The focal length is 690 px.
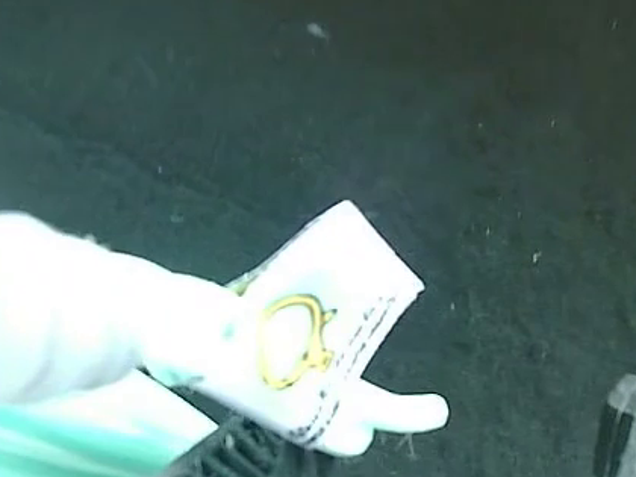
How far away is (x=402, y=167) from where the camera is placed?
291 mm

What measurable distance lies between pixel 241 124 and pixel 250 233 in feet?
0.189

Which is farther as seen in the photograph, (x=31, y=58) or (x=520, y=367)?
(x=31, y=58)

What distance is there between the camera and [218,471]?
0.096m

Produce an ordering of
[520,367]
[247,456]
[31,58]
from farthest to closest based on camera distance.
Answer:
1. [31,58]
2. [520,367]
3. [247,456]

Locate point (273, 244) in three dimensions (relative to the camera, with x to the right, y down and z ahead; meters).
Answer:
(-0.018, 0.003, 0.284)

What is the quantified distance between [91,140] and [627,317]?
9.63 inches

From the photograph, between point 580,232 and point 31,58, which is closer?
point 580,232

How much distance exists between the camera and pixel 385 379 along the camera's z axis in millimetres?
248

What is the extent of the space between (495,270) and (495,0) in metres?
0.141

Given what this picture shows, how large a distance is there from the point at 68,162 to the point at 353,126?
13.2 cm

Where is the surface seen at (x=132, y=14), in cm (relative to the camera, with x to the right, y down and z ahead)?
(-9.4, -11.4, 36.5)

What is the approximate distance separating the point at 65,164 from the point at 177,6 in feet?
0.333

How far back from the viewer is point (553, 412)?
232 mm

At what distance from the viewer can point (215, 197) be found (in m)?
0.301

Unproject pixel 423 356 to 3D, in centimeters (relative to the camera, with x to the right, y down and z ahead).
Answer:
(3.9, 4.4, 25.0)

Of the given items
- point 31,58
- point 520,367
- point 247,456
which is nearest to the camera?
point 247,456

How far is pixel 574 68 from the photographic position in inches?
11.80

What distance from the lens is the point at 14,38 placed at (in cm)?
37.1

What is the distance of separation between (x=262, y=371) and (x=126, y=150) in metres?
0.238

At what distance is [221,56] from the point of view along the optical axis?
0.339 m

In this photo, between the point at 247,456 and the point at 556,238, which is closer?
the point at 247,456

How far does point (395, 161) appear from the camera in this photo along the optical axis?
29.3 centimetres
